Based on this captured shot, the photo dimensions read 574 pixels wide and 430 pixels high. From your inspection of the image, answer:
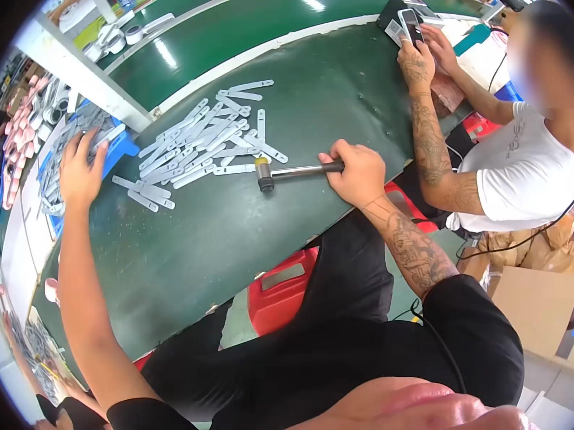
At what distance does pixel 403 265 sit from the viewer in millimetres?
357

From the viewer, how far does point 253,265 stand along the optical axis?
393mm

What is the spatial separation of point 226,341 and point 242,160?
1.097 metres

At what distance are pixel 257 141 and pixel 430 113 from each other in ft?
1.183

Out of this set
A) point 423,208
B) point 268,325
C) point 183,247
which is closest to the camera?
point 183,247

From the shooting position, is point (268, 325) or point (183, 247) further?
point (268, 325)

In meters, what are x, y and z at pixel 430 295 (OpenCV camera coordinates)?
(0.239, 0.135, 0.293)

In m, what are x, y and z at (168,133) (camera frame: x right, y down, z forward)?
(-0.248, -0.171, 0.390)

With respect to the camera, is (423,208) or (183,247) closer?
(183,247)

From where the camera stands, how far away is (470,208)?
32.1 cm

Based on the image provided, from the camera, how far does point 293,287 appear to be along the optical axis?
2.174 feet

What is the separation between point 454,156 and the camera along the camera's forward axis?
541mm

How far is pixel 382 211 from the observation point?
360 mm

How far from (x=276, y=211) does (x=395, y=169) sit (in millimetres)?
263

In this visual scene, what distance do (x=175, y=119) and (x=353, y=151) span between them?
1.197ft

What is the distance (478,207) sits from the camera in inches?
11.89

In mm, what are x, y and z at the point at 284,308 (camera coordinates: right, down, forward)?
(-8, 262, 578)

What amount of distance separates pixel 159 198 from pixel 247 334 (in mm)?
910

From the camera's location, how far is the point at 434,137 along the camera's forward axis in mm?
360

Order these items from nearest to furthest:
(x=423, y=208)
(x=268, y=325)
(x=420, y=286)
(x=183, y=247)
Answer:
1. (x=420, y=286)
2. (x=183, y=247)
3. (x=268, y=325)
4. (x=423, y=208)

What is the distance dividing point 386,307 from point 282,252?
0.323m

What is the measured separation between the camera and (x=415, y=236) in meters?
0.338

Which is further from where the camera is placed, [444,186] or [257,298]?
[257,298]
